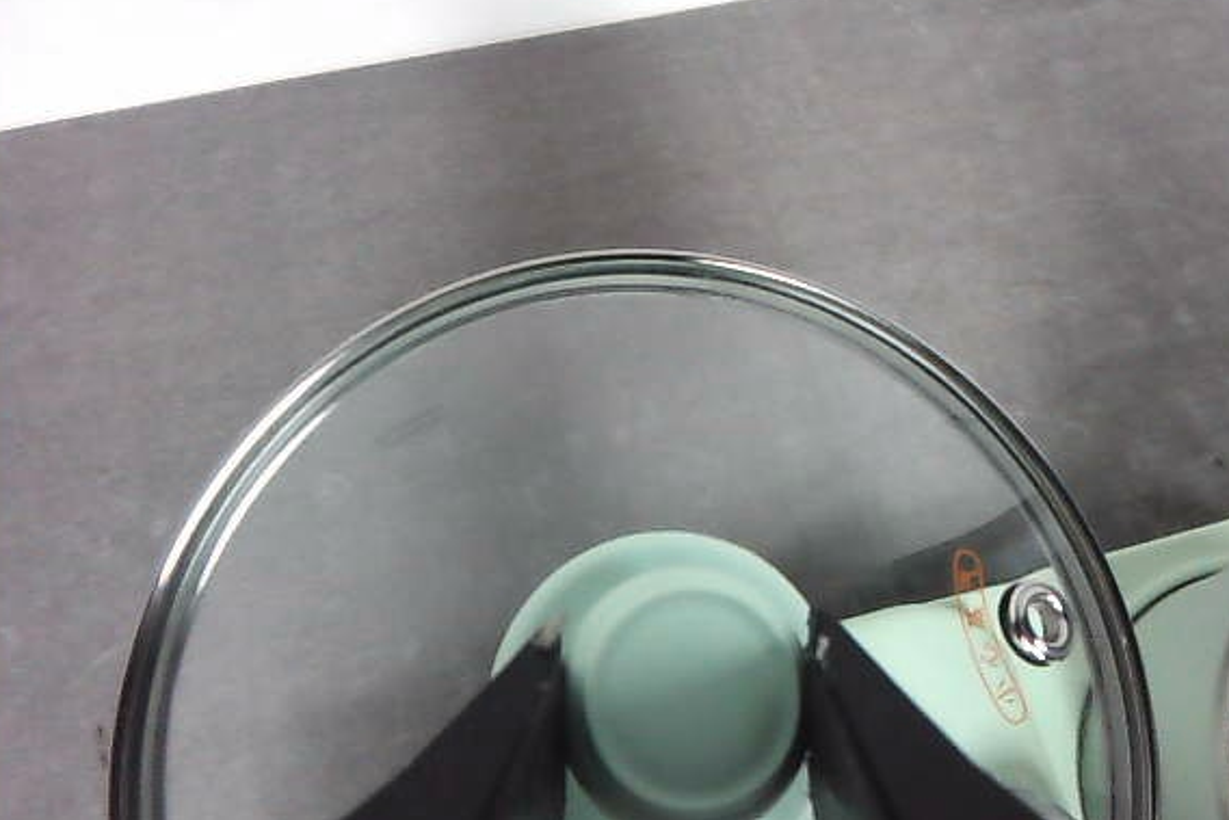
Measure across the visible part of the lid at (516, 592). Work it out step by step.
True size: about 15.1 cm
Edge pixels: (156, 592), (1115, 592)
Size in the image = 1115 - 156 = 959 px
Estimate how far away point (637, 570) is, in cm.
11.7
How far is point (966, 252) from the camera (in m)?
0.457
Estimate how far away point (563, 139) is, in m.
0.468
